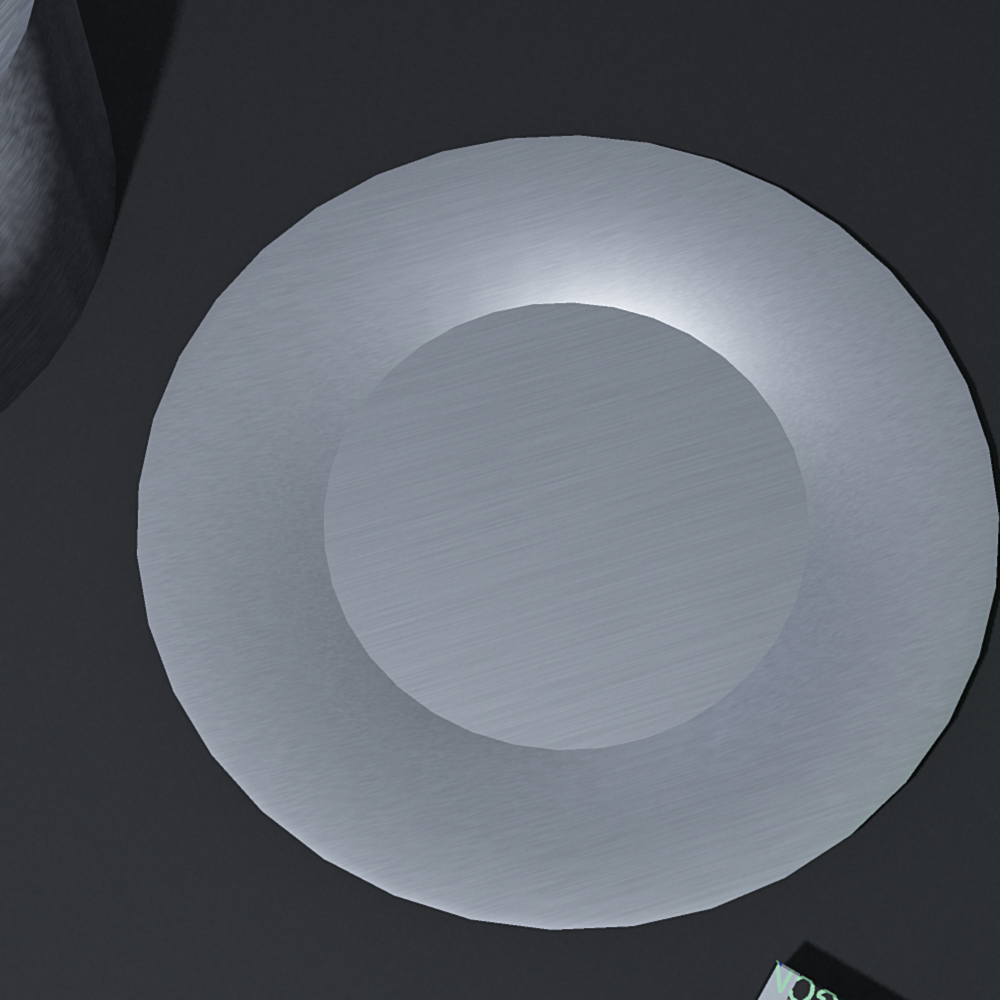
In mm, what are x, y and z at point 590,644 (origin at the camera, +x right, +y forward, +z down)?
(24, 565, 38)

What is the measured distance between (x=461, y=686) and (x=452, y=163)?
15.2cm

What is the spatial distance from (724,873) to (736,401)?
13.4 cm

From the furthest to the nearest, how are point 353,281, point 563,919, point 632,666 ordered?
point 353,281, point 632,666, point 563,919

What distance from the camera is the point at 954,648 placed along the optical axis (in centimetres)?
55.3

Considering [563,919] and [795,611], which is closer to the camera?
[563,919]

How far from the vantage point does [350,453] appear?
0.587m

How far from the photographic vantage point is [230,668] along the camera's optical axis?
0.554 metres

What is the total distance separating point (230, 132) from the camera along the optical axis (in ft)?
2.077

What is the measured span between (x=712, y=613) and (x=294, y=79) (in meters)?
0.207

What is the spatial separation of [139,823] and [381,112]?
221 mm

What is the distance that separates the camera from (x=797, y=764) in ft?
1.783

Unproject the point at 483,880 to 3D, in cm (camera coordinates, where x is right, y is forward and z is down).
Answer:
(-0.4, 53.1, 9.3)

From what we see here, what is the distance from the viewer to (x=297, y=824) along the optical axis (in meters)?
0.536

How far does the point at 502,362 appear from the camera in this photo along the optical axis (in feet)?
1.961

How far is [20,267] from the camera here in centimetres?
55.8

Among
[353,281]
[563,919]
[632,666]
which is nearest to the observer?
[563,919]

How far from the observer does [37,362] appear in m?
0.597

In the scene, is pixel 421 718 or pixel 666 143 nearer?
pixel 421 718

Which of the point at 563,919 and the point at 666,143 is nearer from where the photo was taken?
the point at 563,919

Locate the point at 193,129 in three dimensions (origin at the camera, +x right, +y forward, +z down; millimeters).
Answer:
(-90, 634, -109)

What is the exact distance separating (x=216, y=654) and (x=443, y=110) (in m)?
0.182

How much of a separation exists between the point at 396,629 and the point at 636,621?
6.3 cm
